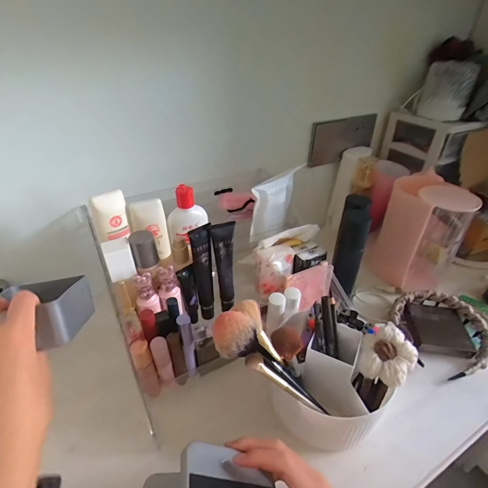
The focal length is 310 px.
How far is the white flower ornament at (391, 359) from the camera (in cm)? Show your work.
Edge pixels: (364, 335), (406, 377)
Actual size ≈ 6.6 cm
Size in the image = sqrt((406 - 364)^2 + (377 - 335)^2) = 59 px
Distance = focal length * actual size / size in the image = 310 * 6.6 / 59 = 34.7 cm
